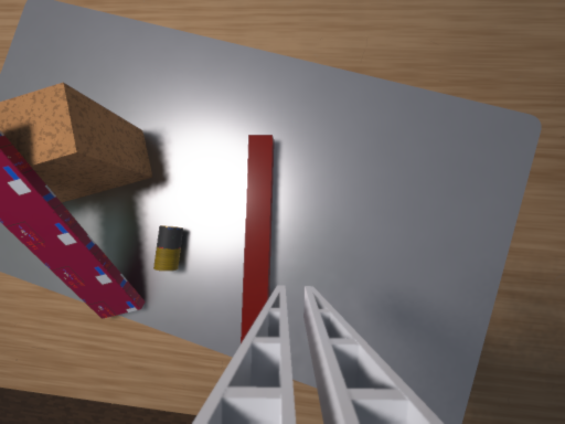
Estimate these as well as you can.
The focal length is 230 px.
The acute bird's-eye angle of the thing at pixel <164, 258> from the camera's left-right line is 84°.
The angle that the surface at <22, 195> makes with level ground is 34°.
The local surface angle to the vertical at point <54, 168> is 0°.
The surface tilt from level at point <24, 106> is 0°.
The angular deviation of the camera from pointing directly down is 5°.
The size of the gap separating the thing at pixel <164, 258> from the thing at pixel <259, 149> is 0.076 m.
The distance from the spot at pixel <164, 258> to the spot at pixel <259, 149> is 0.164 m.
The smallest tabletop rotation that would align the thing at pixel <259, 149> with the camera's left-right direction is 88°.
